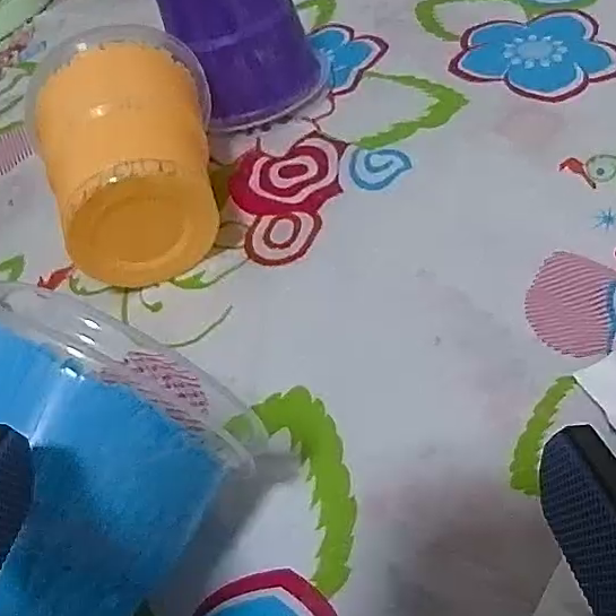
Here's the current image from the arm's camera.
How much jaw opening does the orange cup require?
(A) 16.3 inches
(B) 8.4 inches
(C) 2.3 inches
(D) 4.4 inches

C

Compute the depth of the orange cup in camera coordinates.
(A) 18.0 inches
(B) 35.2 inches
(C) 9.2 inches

C

